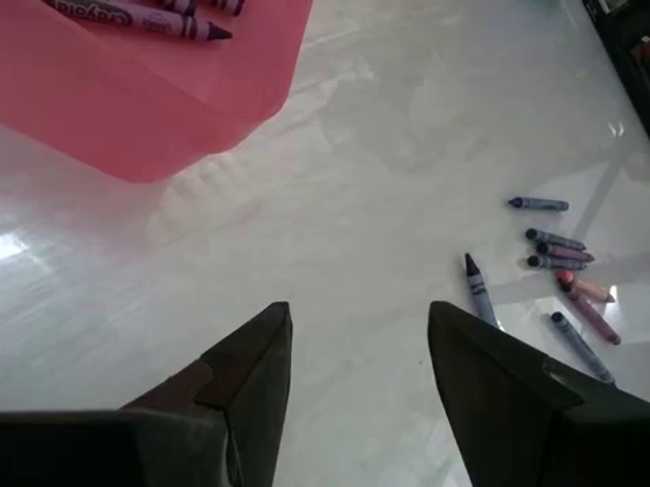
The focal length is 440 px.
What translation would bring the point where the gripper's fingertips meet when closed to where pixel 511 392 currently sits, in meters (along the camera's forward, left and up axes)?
(-0.042, -0.020, -0.004)

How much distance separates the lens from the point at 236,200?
0.186 m

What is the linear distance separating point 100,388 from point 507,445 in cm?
12.1

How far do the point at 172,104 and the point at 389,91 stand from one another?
20.2 centimetres

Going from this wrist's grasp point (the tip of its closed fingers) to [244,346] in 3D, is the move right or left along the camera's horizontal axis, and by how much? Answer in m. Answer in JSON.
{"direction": "left", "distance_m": 0.023}

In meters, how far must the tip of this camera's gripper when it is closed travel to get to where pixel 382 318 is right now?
0.111

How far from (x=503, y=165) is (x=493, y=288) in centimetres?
11.6

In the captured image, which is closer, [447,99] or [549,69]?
[447,99]

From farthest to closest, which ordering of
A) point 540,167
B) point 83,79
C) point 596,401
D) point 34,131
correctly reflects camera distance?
1. point 540,167
2. point 34,131
3. point 83,79
4. point 596,401

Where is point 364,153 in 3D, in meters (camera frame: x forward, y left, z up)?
(0.246, -0.022, 0.050)

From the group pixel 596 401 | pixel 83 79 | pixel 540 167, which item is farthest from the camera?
pixel 540 167

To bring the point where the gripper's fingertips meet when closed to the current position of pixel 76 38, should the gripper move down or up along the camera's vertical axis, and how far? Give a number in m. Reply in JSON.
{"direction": "up", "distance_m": 0.064}

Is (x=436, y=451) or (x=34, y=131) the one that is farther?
(x=436, y=451)

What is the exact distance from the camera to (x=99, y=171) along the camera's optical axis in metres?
0.156

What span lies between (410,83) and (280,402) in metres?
0.263

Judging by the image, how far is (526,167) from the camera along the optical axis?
14.58 inches

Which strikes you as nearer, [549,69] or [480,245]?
[480,245]

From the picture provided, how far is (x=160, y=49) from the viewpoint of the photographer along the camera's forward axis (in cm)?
17.2

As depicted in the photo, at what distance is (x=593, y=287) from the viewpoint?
14.03 inches

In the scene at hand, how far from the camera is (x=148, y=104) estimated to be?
11.0cm

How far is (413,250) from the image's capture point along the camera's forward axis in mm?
248

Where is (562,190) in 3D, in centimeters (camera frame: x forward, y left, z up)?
(40.3, -21.8, 4.9)

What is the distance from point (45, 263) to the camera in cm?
13.8

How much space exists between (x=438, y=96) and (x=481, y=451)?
28.5 centimetres

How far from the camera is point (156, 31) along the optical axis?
166mm

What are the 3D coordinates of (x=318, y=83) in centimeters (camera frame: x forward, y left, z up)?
(23.8, 0.3, 8.7)

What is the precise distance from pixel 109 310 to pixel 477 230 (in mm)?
233
